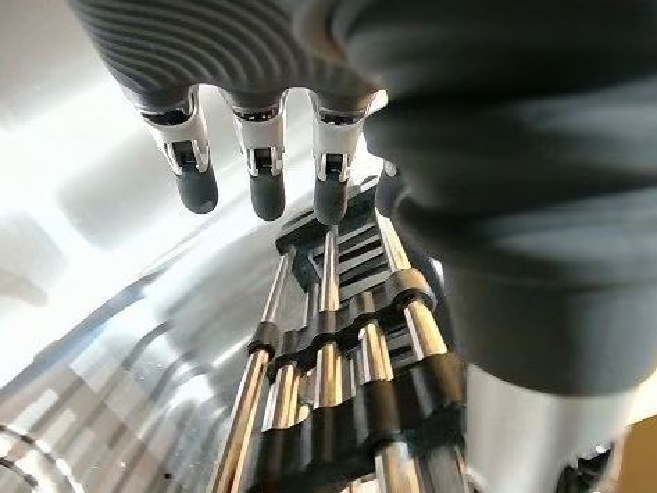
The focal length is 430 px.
Tell me how much more distant the spot at [286, 234] is than the spot at [263, 168]. Measure in cm. Return JSON.

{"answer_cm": 13.9}

the spot at [213, 20] further than 4.3 cm from cam
Return JSON.

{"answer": true}

Which is nearer in depth, the spot at [489, 335] or the spot at [178, 331]? Return JSON.

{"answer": "spot at [489, 335]"}

quick check: the spot at [597, 436] or the spot at [159, 300] closer to cam? Return JSON.

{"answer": "spot at [597, 436]"}

